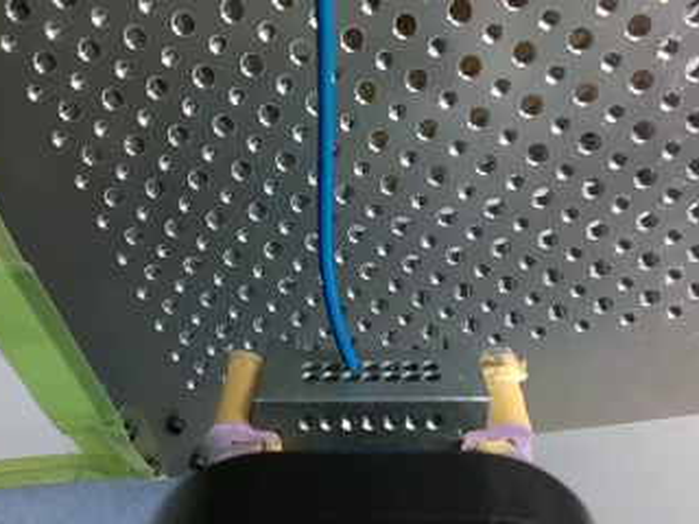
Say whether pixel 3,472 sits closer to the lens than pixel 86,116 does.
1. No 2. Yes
1

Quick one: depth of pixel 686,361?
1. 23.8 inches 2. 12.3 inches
2

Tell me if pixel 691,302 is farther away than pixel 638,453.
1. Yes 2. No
2

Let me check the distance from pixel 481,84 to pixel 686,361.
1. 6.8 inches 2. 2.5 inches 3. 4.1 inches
1

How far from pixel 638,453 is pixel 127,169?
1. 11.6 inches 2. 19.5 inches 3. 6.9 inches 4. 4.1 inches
1

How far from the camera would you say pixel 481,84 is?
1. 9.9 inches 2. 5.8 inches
1

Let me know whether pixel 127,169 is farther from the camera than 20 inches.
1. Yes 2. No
2

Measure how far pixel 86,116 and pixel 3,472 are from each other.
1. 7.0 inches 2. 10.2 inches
2

